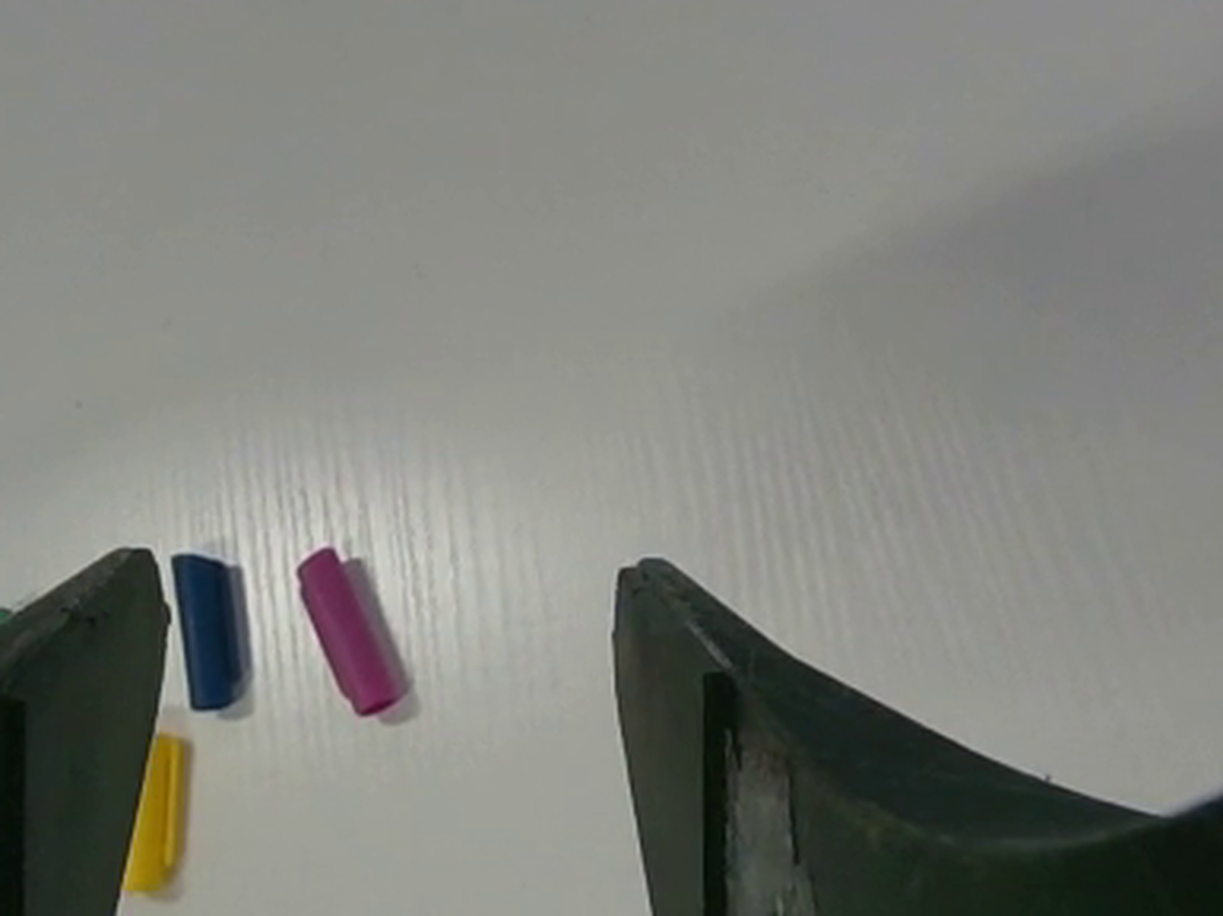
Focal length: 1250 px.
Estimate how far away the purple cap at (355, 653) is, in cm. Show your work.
Actual size ≈ 4.2 cm
Endpoints: (313, 556), (380, 710)
Size in pixels = sqrt((380 - 313)^2 + (710 - 556)^2) = 168 px
Depth = focal length * actual size / size in pixels = 1250 * 4.2 / 168 = 31.2 cm
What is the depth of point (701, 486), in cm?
28.4
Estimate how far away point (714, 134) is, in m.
0.306
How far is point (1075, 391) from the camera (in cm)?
25.4
